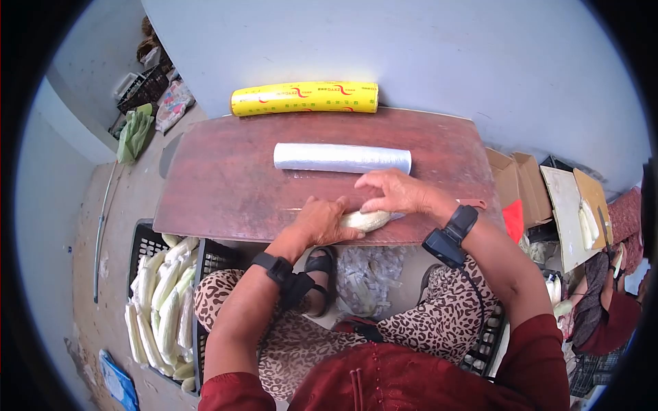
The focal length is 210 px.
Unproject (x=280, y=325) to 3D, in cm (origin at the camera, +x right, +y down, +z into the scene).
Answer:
(-9.7, 19.6, 31.7)

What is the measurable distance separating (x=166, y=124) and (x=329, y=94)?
1164 millimetres

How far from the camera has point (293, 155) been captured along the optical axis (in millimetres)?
436

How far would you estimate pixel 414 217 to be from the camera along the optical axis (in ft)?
1.44

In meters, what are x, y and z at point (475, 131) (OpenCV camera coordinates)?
(0.440, -0.255, 0.526)

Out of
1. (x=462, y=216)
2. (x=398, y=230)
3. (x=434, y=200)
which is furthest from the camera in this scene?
(x=398, y=230)

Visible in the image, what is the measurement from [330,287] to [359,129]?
48.2 cm

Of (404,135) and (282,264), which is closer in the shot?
(282,264)

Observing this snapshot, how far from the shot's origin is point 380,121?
0.54m

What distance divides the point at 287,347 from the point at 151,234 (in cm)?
59.7

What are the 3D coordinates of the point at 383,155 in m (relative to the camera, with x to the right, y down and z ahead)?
(0.100, -0.119, 0.428)

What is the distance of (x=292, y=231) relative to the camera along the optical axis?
32.2 centimetres

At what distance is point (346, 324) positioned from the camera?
0.51m

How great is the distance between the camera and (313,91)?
47.5 cm

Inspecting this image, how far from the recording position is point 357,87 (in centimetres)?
47.1

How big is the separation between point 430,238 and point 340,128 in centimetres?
38.1

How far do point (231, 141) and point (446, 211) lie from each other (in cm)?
56.5

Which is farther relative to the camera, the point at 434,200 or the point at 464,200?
the point at 464,200

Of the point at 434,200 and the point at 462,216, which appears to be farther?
the point at 434,200

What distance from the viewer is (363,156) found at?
432 mm

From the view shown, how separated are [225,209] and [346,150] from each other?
31.8cm

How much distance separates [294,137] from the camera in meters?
0.53

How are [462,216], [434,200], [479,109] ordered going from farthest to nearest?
[479,109] → [434,200] → [462,216]
